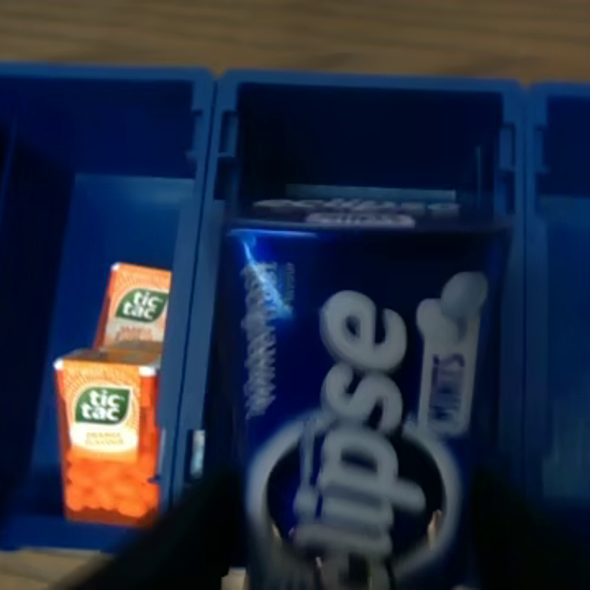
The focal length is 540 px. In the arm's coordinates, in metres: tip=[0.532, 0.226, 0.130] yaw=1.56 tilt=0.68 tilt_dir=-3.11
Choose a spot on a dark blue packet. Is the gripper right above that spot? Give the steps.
Dark blue packet: at (363, 361)
Where the gripper would land: (360, 464)
Error right in the image ≈ 0.001 m
Error up in the image ≈ 0.017 m
Image right, in the arm's axes = (cos(yaw), sin(yaw)) = (cos(1.56), sin(1.56)) = (0.011, 1.000)
Image up, in the arm's axes = (-sin(yaw), cos(yaw)) = (-1.000, 0.011)
Move = error right * image right + error up * image up = 0.001 * (0.011, 1.000) + 0.017 * (-1.000, 0.011) = (-0.017, 0.001) m
Goal = tip + move = (0.532, 0.226) + (-0.017, 0.001) = (0.515, 0.227) m
Length of the move = sqrt((-0.017)^2 + 0.001^2) = 0.017 m
Lined up (within 0.02 m)? 0.017 < 0.02, so yes
